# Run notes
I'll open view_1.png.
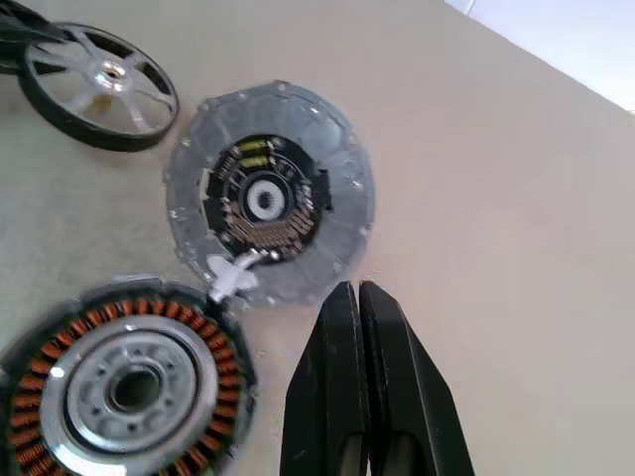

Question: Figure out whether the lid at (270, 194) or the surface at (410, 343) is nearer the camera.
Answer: The surface at (410, 343) is nearer the lens.

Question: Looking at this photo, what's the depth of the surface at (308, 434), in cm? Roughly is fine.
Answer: 6cm, roughly.

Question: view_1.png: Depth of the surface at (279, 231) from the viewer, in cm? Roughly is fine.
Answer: The surface at (279, 231) sits about 15cm away.

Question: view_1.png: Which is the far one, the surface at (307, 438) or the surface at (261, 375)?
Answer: The more distant is the surface at (261, 375).

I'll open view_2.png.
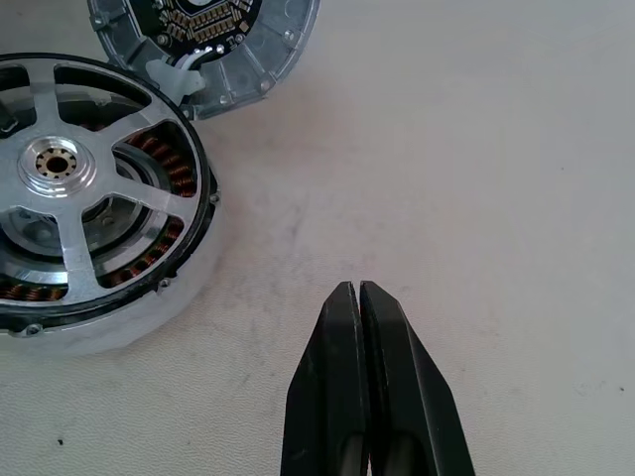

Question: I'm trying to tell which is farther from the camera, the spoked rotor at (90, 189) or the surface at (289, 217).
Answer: The surface at (289, 217).

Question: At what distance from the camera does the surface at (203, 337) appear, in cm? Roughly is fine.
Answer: Estimated at 13cm.

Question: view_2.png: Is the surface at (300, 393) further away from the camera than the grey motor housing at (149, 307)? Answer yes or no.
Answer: No.

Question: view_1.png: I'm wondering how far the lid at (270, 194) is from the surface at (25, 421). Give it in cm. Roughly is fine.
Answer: It's about 11cm.

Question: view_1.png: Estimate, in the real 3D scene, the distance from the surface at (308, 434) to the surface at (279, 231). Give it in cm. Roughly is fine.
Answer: ~10cm

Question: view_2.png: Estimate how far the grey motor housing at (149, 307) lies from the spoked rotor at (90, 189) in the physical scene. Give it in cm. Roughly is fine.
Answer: That's roughly 4cm.

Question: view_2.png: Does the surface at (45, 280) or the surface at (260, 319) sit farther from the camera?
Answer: The surface at (260, 319) is deeper.

